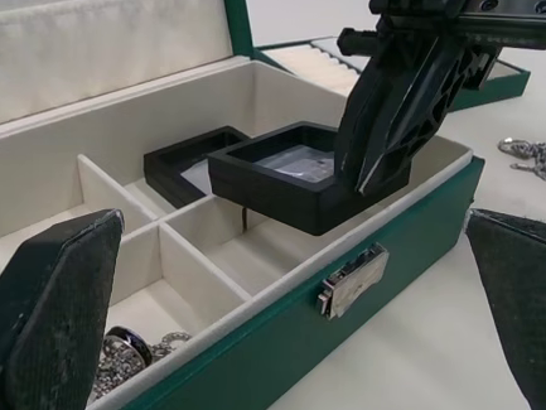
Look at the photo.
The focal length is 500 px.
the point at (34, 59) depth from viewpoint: 25.2 centimeters.
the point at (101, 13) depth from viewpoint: 27.2 centimeters.
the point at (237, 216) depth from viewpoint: 26.6 centimeters.
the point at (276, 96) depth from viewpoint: 33.0 centimeters.
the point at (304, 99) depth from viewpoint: 31.7 centimeters.
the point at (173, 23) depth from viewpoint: 30.6 centimeters.
